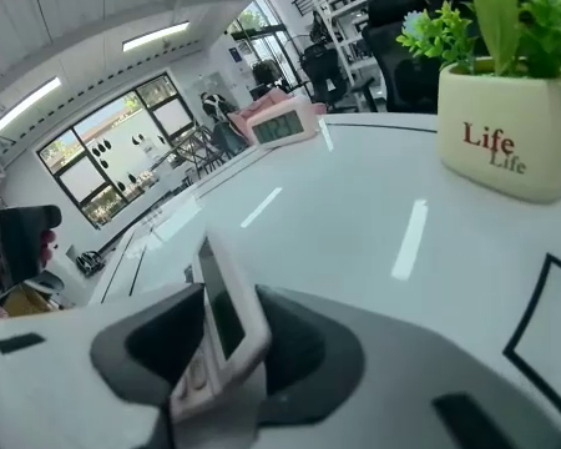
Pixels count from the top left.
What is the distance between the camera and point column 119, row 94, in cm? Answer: 237.7
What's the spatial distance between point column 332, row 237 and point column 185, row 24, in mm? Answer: 3642
